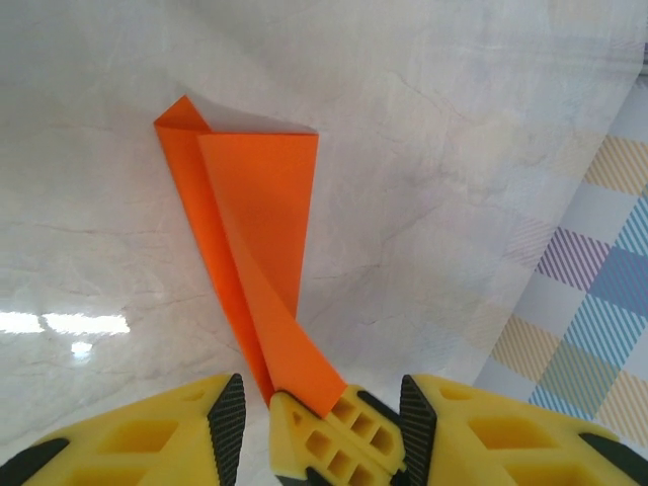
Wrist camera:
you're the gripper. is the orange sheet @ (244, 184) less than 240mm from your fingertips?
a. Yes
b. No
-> a
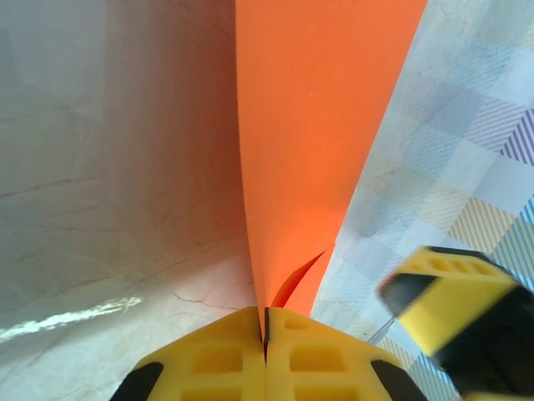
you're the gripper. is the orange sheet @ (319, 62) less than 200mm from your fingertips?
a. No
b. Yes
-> b
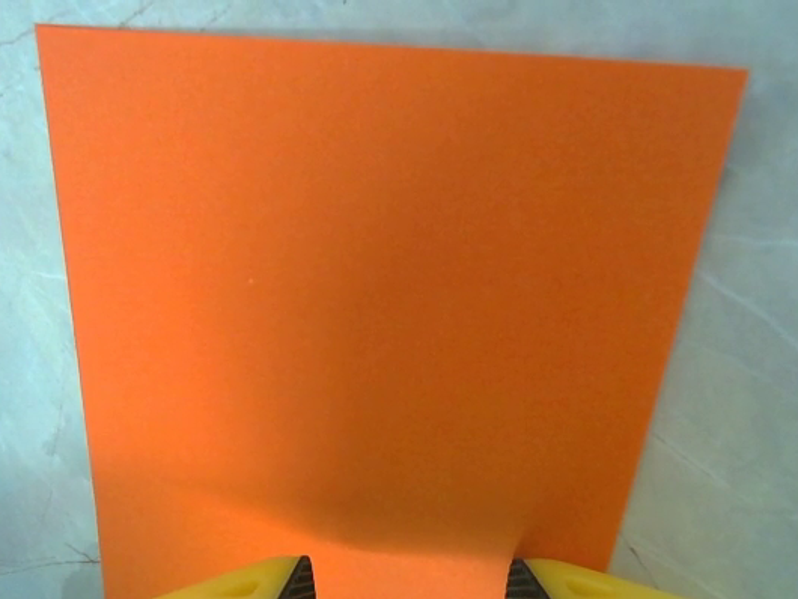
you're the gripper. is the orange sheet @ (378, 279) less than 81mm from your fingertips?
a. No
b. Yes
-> b
